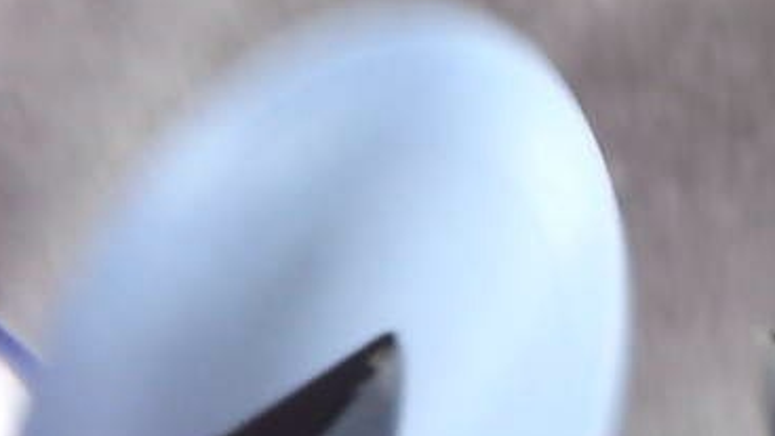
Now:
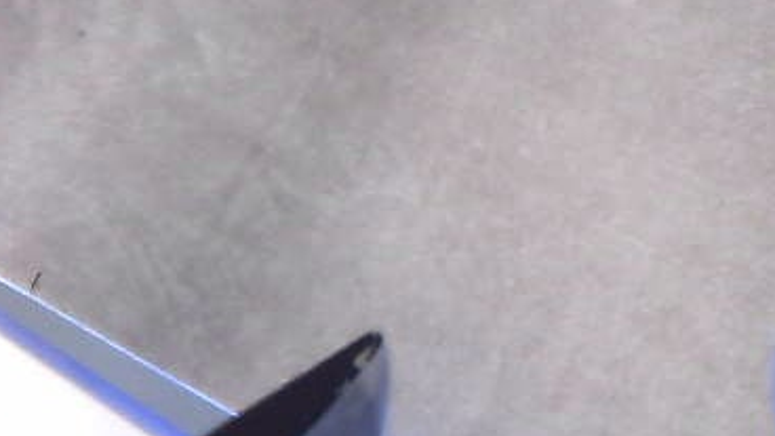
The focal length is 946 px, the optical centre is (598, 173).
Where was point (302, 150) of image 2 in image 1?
hidden
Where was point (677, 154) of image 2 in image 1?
out of view
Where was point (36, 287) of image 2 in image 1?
out of view
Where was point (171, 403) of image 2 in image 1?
out of view
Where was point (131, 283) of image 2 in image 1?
out of view
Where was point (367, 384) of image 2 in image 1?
on the gripper
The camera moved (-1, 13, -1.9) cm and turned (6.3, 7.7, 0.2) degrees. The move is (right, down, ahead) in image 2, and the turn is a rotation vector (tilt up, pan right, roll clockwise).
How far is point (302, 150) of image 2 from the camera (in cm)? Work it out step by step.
Same point in image 1: hidden, so can't triangulate
Depth by eye ≈ 41.8 cm
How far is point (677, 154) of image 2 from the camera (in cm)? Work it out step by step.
Same point in image 1: out of view, so can't triangulate
Depth by eye ≈ 37.9 cm
